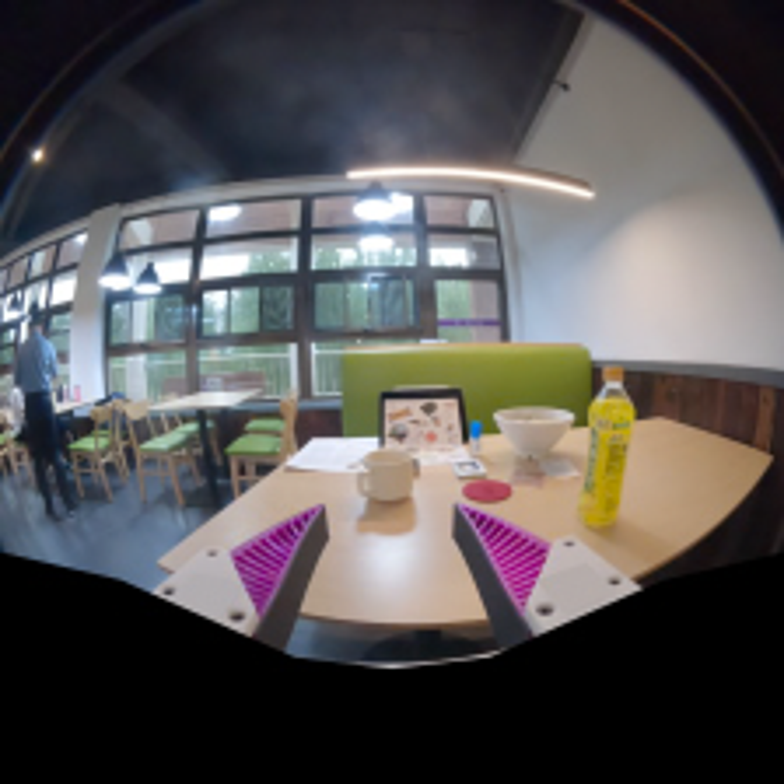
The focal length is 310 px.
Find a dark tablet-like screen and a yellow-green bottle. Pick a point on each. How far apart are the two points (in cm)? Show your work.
Dark tablet-like screen: pixel (421, 418), depth ~ 87.7 cm
Yellow-green bottle: pixel (610, 453), depth ~ 31.7 cm
Difference in the image plane ~ 20.2 cm
Depth difference = 87.7 - 31.7 = 56.0 cm
Straight-line distance = sqrt(difference in the image plane**2 + depth difference**2) = sqrt(20.2**2 + 56.0**2) = 59.5 cm
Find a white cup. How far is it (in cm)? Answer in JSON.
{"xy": [390, 474], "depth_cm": 48.0}
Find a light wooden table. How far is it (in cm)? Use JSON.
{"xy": [393, 561], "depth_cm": 32.7}
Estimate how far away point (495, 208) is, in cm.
257.4
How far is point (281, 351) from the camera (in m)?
2.876
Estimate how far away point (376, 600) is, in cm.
25.7
